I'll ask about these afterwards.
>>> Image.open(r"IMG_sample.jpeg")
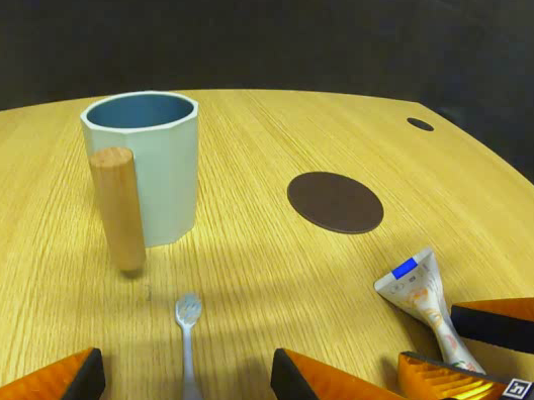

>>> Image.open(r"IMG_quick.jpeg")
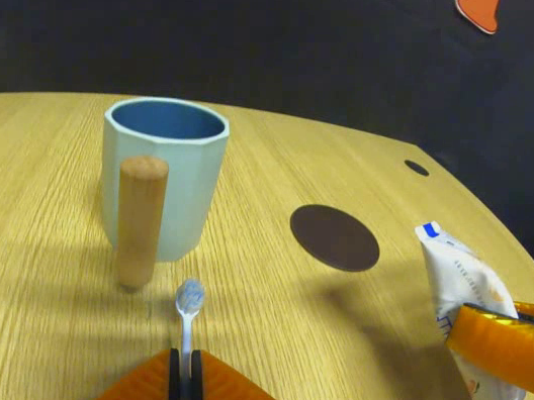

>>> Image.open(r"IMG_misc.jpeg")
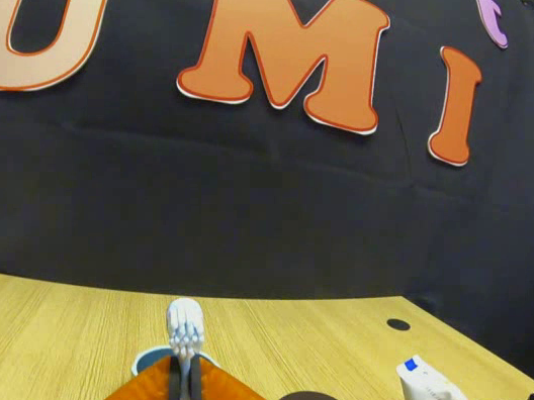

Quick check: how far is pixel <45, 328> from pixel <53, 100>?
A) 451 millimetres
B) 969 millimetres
A

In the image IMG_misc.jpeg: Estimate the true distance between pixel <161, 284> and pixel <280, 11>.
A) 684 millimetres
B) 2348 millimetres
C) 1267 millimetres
A

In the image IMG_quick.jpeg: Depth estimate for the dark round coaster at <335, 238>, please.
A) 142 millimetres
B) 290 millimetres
B

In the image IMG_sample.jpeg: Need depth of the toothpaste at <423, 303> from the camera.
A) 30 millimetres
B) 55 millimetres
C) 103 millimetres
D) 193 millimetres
D

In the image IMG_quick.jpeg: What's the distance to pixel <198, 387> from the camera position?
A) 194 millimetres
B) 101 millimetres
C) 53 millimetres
B

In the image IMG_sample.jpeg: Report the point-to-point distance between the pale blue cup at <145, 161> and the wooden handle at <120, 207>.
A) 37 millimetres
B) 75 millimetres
A

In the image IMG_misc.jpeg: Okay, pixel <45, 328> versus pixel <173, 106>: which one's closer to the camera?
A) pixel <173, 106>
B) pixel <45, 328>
B

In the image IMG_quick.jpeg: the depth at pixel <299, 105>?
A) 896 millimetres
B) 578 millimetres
B

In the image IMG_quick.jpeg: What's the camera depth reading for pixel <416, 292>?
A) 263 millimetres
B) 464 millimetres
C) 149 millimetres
A

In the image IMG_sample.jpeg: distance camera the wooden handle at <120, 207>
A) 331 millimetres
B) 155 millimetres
B

